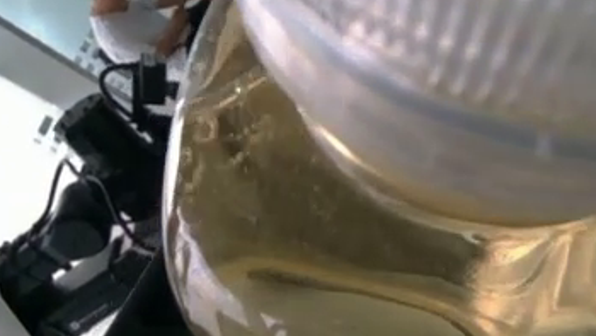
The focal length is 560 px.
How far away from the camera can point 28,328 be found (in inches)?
24.07

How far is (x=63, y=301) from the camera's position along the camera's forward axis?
0.614 metres

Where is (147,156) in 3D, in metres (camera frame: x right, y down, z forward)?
(-0.146, -0.012, 0.561)

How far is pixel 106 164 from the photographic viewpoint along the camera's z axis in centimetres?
55.3

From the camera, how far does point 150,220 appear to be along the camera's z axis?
1.900 ft

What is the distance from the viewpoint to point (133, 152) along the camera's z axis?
0.556m

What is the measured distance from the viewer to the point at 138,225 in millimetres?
579

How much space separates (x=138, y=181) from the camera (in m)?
0.564

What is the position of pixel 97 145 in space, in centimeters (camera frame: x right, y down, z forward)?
(-18.8, -2.1, 54.6)

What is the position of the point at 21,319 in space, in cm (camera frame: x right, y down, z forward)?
(-29.3, 16.2, 61.2)

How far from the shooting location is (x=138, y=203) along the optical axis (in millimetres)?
571

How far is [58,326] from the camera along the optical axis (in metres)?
0.622
